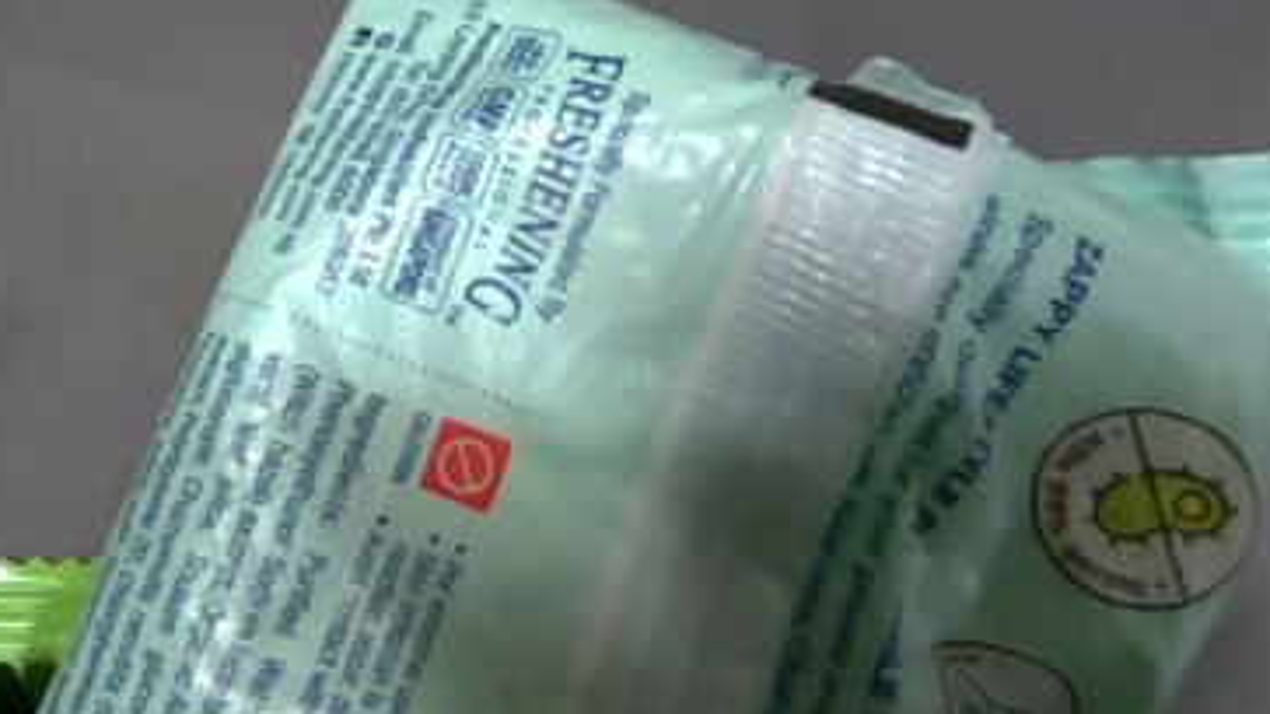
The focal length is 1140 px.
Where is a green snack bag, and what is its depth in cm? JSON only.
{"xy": [732, 435], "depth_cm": 7.2}
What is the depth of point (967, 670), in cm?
7.1
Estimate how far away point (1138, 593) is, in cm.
7.0
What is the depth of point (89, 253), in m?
0.104
